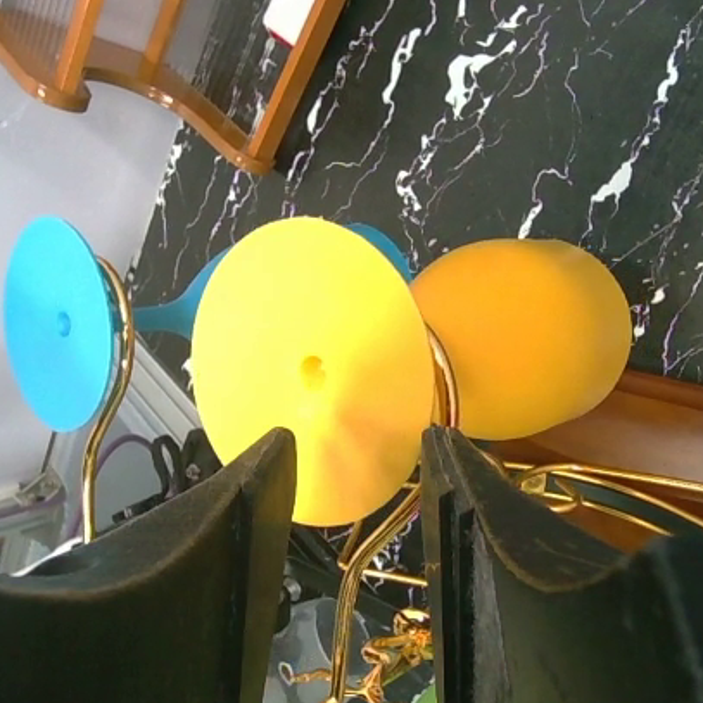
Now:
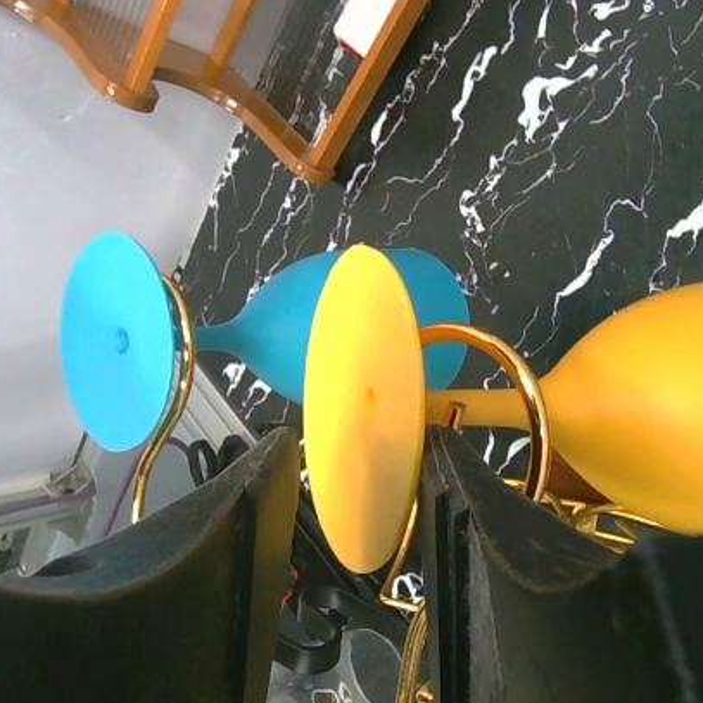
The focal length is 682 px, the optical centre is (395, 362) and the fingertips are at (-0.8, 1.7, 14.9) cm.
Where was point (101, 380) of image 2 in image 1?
[45, 364]
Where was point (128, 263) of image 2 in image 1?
[64, 246]
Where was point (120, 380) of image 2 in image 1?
[63, 363]
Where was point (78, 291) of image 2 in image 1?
[17, 277]
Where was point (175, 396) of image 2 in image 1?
[117, 374]
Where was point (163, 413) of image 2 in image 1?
[106, 391]
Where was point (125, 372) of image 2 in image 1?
[68, 354]
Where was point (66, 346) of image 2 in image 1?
[9, 333]
